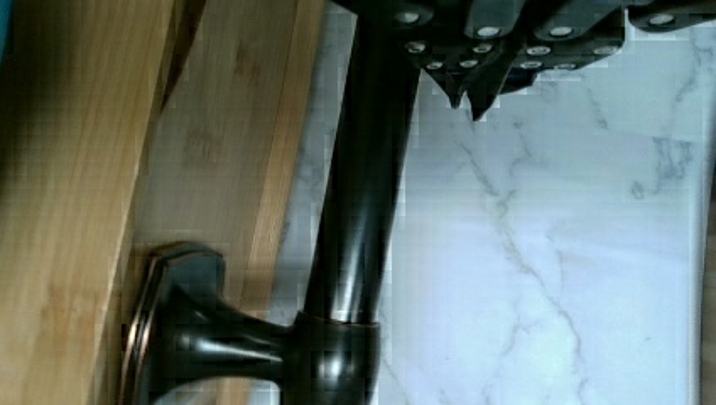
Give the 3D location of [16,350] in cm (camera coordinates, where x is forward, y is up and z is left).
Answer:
(10.3, -3.0, 6.9)

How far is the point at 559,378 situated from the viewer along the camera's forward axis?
0.706 feet

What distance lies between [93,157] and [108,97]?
13mm

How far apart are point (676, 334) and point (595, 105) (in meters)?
0.10

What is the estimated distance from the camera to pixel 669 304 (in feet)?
0.70

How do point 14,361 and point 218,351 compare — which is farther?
point 218,351

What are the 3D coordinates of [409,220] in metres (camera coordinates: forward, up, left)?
(0.228, -0.010, -0.019)

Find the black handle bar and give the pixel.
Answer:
(363, 184)

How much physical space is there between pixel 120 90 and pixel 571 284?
0.18 meters

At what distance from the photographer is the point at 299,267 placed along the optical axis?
0.743 ft

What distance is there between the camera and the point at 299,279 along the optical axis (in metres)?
0.23

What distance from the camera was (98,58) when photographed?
108 millimetres

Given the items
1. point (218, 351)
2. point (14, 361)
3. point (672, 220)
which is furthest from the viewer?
point (672, 220)

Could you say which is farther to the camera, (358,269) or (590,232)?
(590,232)

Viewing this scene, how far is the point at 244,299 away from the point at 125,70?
11.0 centimetres

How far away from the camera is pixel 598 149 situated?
0.22 meters

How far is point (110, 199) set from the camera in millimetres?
105

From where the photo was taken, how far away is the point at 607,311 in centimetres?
21.6
